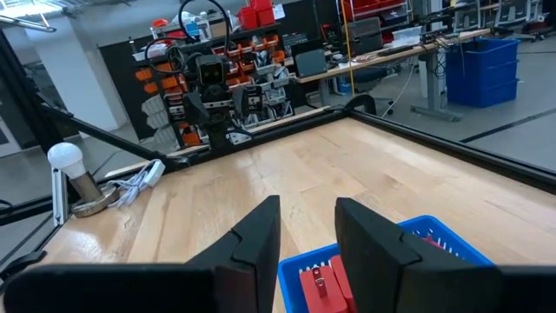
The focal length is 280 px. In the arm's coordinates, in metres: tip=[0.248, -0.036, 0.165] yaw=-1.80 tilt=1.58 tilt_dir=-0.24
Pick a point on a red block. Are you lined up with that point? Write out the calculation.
Red block: at (325, 299)
Going straight down, the gripper lands: below the picture
Gap right in the picture ≈ -0.005 m
Gap up in the picture ≈ 0.061 m
Picture right, in the arm's axes = (cos(yaw), sin(yaw)) = (cos(-1.80), sin(-1.80)) = (-0.227, -0.974)
Picture up, in the arm's axes = (-sin(yaw), cos(yaw)) = (0.974, -0.227)
Move = gap right · picture right + gap up · picture up = -0.005 · (-0.227, -0.974) + 0.061 · (0.974, -0.227) = (0.061, -0.009) m
Goal = tip + move = (0.248, -0.036) + (0.061, -0.009) = (0.309, -0.045) m
Distance to move = √(0.061² + (-0.009)²) = 0.062 m
Lined up (within 0.02 m)? 0.062 ≥ 0.02, so no
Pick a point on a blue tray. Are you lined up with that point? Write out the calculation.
Blue tray: at (423, 225)
Going straight down, the gripper lands: below the picture
Gap right in the picture ≈ 0.096 m
Gap up in the picture ≈ 0.122 m
Picture right, in the arm's axes = (cos(yaw), sin(yaw)) = (cos(-1.80), sin(-1.80)) = (-0.227, -0.974)
Picture up, in the arm's axes = (-sin(yaw), cos(yaw)) = (0.974, -0.227)
Move = gap right · picture right + gap up · picture up = 0.096 · (-0.227, -0.974) + 0.122 · (0.974, -0.227) = (0.097, -0.121) m
Goal = tip + move = (0.248, -0.036) + (0.097, -0.121) = (0.345, -0.157) m
Distance to move = √(0.097² + (-0.121)²) = 0.155 m
Lined up (within 0.02 m)? 0.155 ≥ 0.02, so no
